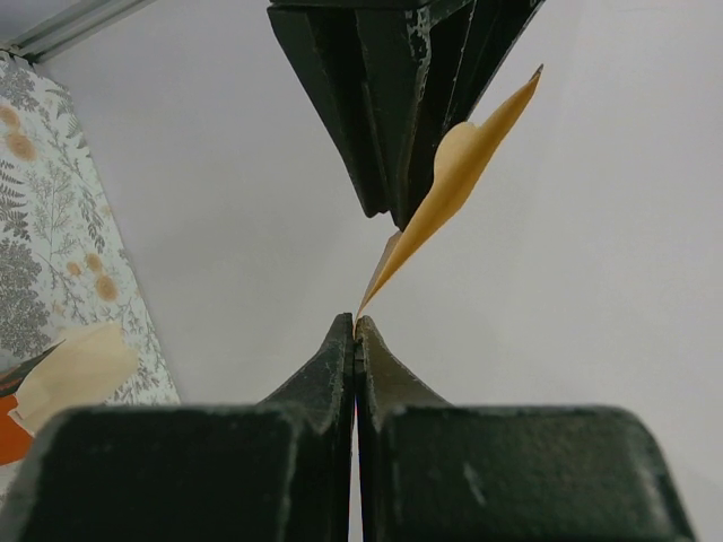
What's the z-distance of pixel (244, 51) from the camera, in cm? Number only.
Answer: 64.3
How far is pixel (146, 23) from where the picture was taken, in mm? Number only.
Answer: 663
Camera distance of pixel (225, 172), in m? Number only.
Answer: 0.669
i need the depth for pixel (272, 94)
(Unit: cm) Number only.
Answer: 64.4
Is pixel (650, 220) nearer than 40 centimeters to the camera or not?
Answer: no
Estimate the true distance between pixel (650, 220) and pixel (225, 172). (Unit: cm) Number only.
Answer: 59.7
